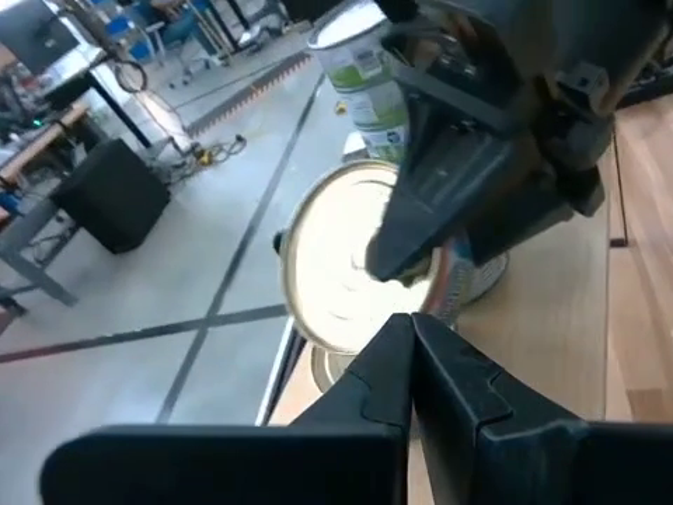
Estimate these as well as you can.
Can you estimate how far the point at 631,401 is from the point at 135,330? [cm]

267.8 cm.

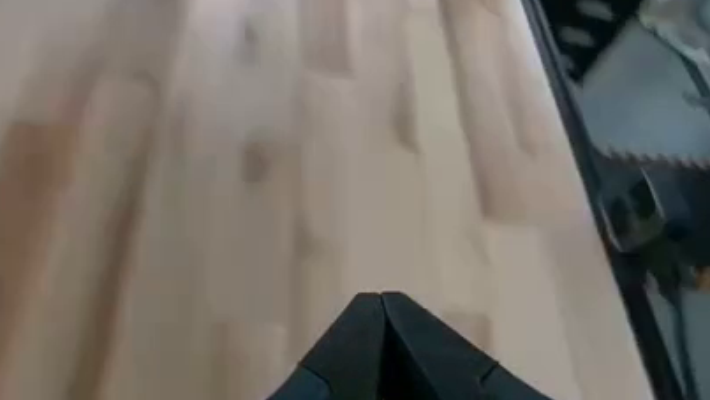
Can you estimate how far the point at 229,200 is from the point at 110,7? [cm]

19.1 cm.

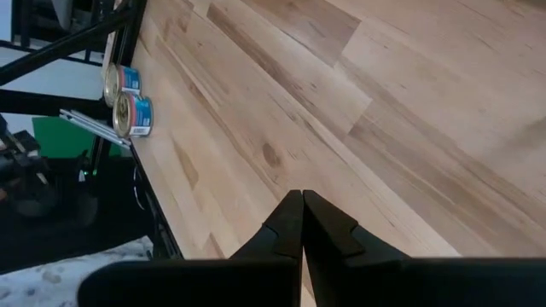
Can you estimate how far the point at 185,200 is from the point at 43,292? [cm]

193.9 cm.

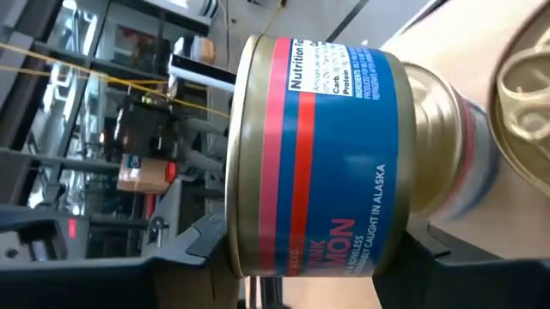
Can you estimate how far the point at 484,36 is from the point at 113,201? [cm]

365.2 cm.

